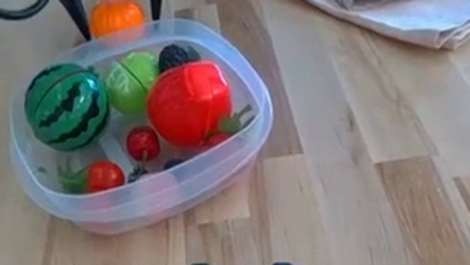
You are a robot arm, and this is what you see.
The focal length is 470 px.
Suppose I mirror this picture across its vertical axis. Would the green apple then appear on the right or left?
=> right
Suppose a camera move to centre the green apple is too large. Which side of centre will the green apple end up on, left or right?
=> right
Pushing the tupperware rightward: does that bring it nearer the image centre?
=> yes
